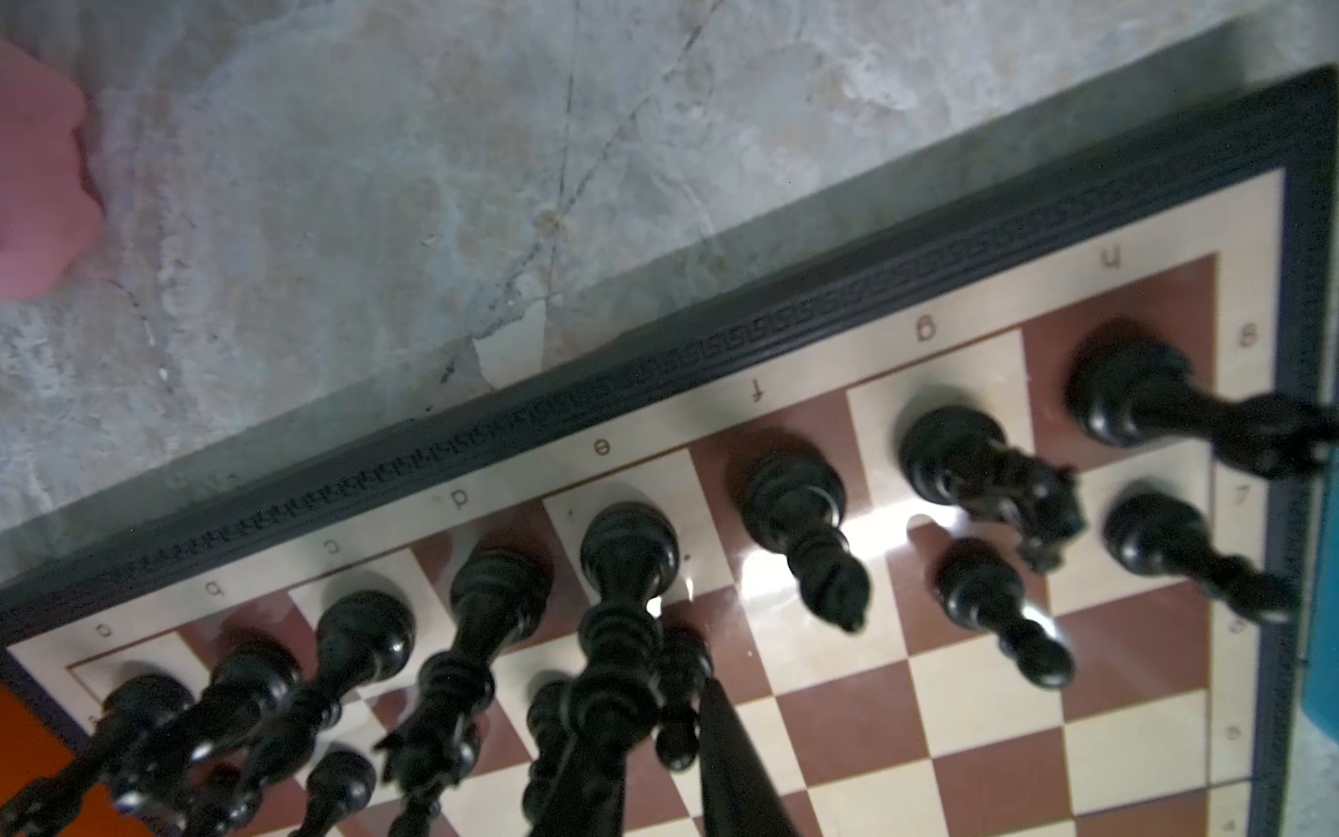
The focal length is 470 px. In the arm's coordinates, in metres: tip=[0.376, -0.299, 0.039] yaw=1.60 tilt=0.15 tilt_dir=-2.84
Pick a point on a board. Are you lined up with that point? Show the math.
Board: at (963, 695)
Spot straight below the gripper: (656, 702)
Offset right in the image ~ 0.071 m
Offset up in the image ~ -0.011 m
Image right, in the arm's axes = (cos(yaw), sin(yaw)) = (cos(1.60), sin(1.60)) = (-0.029, 1.000)
Image up, in the arm's axes = (-sin(yaw), cos(yaw)) = (-1.000, -0.029)
Move = offset right * image right + offset up * image up = 0.071 * (-0.029, 1.000) + (-0.011) * (-1.000, -0.029) = (0.009, 0.071) m
Target = tip + move = (0.376, -0.299) + (0.009, 0.071) = (0.385, -0.228) m
Distance to move = sqrt(0.009**2 + 0.071**2) = 0.072 m
Lined up (within 0.02 m)? 0.072 >= 0.02, so no
